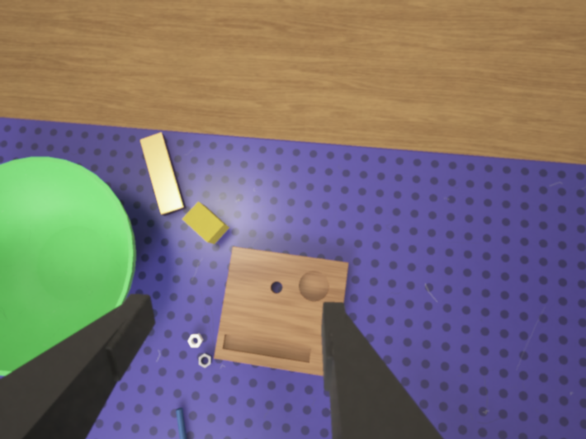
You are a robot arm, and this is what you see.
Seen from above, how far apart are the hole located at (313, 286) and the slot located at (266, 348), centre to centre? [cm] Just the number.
6
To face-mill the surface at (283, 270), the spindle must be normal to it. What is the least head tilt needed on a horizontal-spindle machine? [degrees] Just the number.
90
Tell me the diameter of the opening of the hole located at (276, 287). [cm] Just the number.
1
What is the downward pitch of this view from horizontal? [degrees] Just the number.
81
